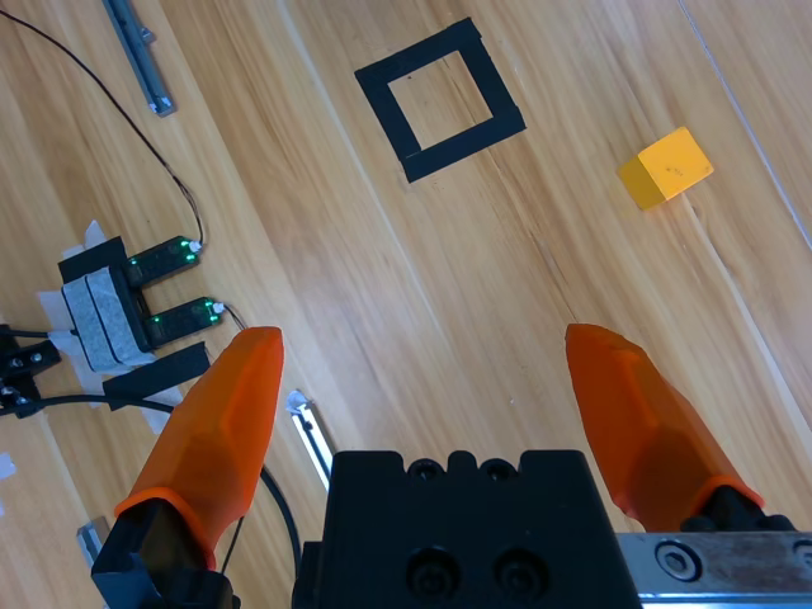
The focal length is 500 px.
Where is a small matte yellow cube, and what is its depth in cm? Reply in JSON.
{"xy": [673, 164], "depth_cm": 34.5}
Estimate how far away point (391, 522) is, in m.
0.07
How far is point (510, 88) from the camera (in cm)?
39.1
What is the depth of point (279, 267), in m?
0.39
